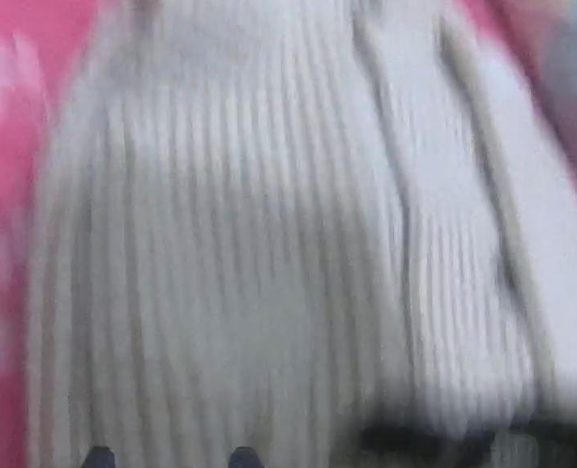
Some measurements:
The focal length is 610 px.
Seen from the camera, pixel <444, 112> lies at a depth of 0.487 m.
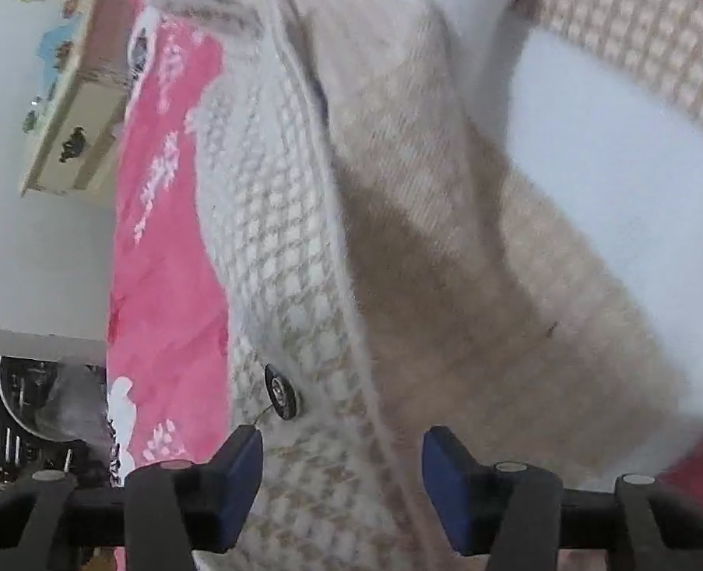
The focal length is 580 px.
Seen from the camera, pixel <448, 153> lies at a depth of 0.207 m.
